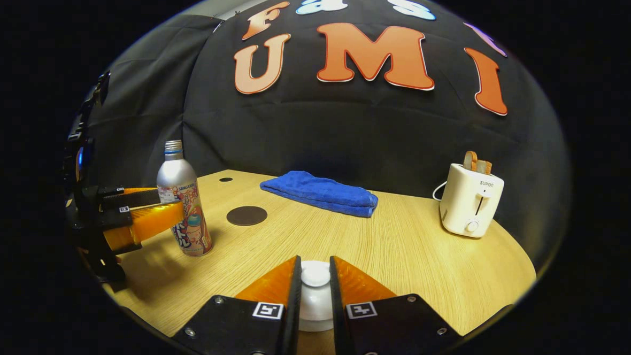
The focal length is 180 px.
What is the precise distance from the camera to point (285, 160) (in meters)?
0.609

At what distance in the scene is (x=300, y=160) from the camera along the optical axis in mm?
586

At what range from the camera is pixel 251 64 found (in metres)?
0.488

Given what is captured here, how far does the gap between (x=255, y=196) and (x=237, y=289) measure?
13.72 inches

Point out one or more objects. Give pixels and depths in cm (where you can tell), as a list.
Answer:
- teacup lid (315, 274)
- coaster (246, 215): 36.4 cm

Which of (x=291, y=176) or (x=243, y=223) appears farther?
(x=291, y=176)

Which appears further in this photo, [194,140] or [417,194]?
[194,140]

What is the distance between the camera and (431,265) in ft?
0.633

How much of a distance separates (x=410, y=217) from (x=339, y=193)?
20.7 cm

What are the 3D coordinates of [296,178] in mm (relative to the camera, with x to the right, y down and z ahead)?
(-62, 5, 548)

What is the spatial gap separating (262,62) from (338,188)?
0.595 m

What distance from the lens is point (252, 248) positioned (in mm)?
251

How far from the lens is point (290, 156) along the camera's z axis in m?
0.594

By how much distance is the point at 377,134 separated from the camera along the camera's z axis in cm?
45.3

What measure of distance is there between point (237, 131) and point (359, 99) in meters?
0.492

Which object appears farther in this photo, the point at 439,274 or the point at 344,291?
the point at 439,274

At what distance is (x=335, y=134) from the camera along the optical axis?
501 mm

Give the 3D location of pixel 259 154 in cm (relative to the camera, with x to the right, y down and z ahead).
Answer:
(-22.4, -10.4, 64.2)
